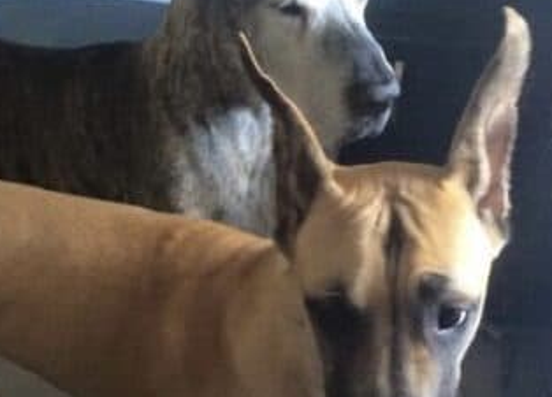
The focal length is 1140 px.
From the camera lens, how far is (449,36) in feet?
6.83

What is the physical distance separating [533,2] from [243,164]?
56cm

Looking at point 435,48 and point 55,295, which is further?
point 435,48

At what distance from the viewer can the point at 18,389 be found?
2.22 meters

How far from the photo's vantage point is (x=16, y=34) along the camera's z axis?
7.60ft

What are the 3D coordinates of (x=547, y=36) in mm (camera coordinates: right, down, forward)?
(465, -277, 2033)

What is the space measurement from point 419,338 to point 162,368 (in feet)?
1.52

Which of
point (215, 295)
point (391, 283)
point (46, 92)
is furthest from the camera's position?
point (46, 92)

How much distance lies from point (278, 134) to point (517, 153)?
3.25 feet

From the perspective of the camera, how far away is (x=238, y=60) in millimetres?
1839

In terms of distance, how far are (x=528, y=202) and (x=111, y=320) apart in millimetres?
883

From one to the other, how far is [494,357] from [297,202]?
1.15 m

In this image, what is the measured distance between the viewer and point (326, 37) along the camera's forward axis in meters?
1.82

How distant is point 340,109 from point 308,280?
0.62m

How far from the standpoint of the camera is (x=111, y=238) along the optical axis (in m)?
1.60

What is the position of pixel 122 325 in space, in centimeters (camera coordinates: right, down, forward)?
(-21, 18, 157)

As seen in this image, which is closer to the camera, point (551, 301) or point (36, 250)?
point (36, 250)

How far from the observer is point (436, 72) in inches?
84.2

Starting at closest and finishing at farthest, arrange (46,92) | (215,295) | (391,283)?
(391,283) → (215,295) → (46,92)

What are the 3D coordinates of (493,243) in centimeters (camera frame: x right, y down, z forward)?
(24, 5, 128)

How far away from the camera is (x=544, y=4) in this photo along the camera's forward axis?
2013 millimetres

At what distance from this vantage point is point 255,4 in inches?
71.4

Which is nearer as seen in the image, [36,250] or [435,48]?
[36,250]
